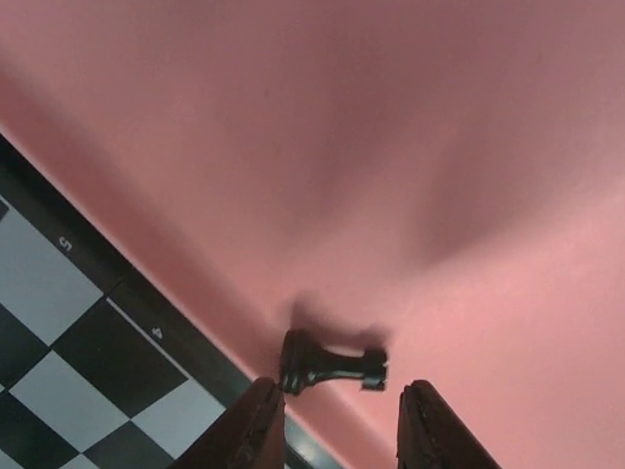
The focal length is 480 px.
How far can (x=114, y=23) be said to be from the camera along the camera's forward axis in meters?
0.110

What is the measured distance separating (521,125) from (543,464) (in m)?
0.099

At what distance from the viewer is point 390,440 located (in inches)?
5.61

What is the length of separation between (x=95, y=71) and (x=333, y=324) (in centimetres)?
8.6

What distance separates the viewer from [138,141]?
12.1 cm

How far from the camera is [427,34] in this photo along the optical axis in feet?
0.308

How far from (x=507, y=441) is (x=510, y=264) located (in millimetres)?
57

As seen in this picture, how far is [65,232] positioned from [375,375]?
3.50 inches

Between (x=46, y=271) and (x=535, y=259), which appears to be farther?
(x=46, y=271)

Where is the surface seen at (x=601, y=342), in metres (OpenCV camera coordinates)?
(0.070, 0.026, 0.112)

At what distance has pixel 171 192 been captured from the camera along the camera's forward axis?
125 mm

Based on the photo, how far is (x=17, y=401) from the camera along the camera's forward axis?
162 mm

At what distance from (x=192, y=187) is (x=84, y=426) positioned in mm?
93

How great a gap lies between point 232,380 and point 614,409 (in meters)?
0.102

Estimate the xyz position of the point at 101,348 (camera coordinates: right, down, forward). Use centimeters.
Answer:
(-6.0, 3.3, 14.0)

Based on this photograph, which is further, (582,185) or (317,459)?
(317,459)

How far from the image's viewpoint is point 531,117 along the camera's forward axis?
9.5 cm

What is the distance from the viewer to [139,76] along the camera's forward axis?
0.114 metres

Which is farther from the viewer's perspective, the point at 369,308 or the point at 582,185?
the point at 369,308

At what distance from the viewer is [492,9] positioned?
0.089m

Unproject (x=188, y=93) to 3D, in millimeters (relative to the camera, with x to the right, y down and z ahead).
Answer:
(-29, -33, 113)
